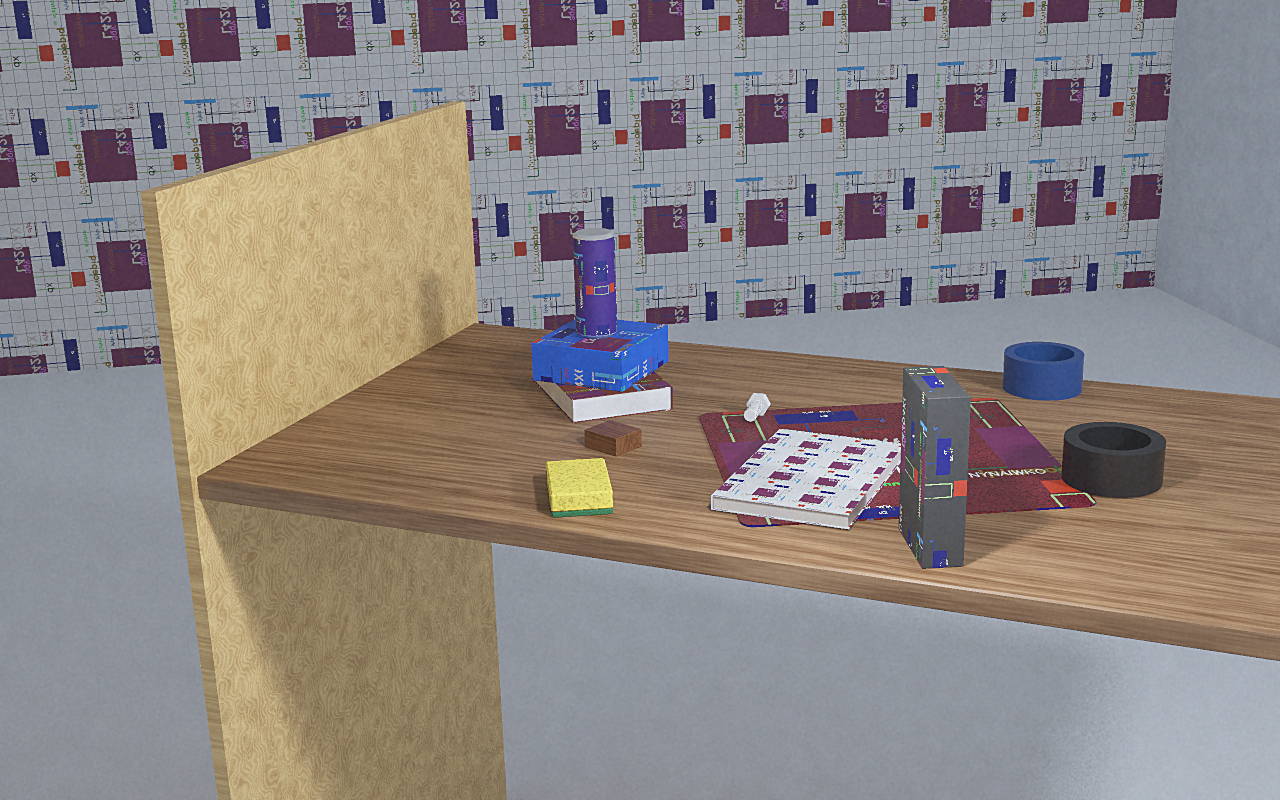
the can @ (595,282) or the sponge @ (579,488) farther away ... The can
the spot at pixel (240,447) camera depth ... 189 cm
range to the box @ (600,356) ... 197 cm
line length the spot at pixel (790,105) to the sponge @ (579,488) ... 379 cm
